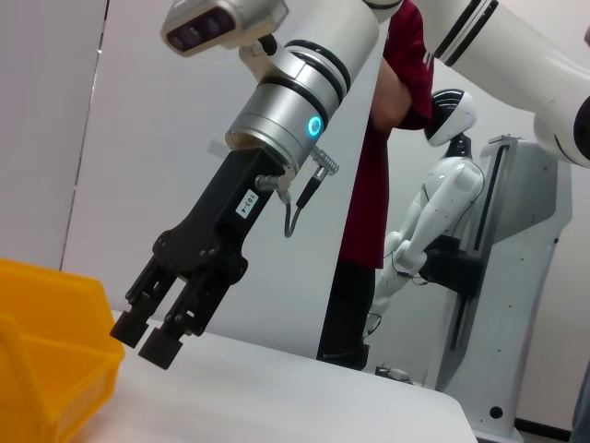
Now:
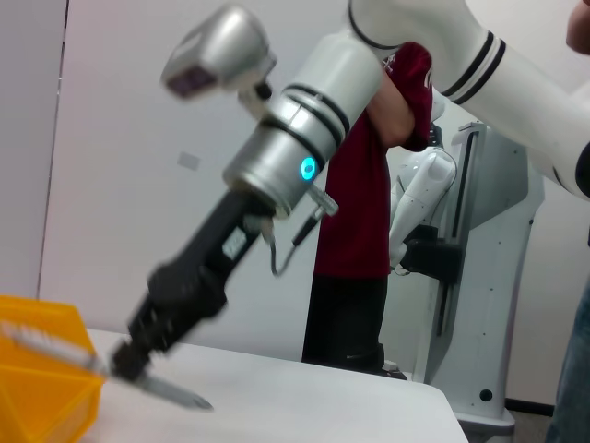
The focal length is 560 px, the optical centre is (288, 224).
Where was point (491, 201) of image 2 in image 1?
[517, 217]
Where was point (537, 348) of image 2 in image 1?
[552, 370]
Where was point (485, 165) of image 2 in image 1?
[513, 180]
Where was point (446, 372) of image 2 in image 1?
[457, 386]
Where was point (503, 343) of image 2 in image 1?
[518, 362]
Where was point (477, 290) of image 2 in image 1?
[495, 305]
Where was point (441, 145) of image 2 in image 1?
[469, 156]
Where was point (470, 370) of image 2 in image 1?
[482, 386]
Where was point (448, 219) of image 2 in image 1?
[471, 231]
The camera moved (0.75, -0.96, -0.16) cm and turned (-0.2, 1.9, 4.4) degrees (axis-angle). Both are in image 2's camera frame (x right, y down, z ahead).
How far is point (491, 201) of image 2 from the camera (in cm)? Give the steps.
Same point in image 1: (517, 217)
Lens distortion: small
With the camera's turn undone = (517, 217) rotated by (0.2, -1.9, -4.4) degrees = (494, 199)
Disparity in x = 494 - 491 = 3 px, too small to triangulate
Depth ≈ 196.2 cm
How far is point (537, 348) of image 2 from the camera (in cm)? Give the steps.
Same point in image 1: (552, 370)
Lens distortion: small
With the camera's turn undone = (552, 370) rotated by (0.2, -1.9, -4.4) degrees = (540, 346)
Disparity in x = 540 - 537 = 3 px, too small to triangulate
Depth ≈ 287.1 cm
